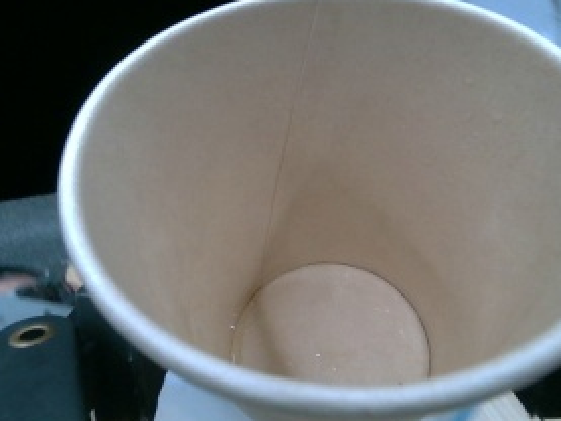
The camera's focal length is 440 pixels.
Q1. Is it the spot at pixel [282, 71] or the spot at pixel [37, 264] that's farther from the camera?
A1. the spot at pixel [37, 264]

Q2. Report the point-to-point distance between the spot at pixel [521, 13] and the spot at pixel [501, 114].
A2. 12.4 cm

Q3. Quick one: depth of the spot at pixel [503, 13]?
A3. 18.2 cm

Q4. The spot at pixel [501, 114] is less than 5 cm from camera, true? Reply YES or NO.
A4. NO

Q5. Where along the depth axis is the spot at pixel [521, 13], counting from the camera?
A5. 17.7 cm

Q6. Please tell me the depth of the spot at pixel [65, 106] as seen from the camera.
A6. 132.6 cm

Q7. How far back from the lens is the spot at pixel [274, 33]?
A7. 9.3 cm

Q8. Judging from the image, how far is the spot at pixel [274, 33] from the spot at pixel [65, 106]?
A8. 142.0 cm

